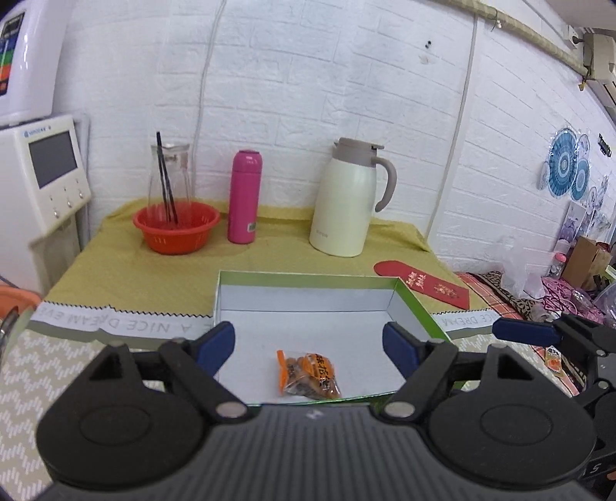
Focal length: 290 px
If the red envelope located at [418, 280] were packed so it is in the same image column as the pink flask located at [246, 162], would that mean pushing it left?
Answer:
yes
If we want the red envelope located at [418, 280] and the pink flask located at [246, 162] less likely to touch, which way should the red envelope located at [418, 280] be nudged sideways in the picture, left or right?
Answer:
right
Is `depth(the orange snack packet located at [307, 374]) - depth(the pink flask located at [246, 162])` negative or positive?
Answer:
negative
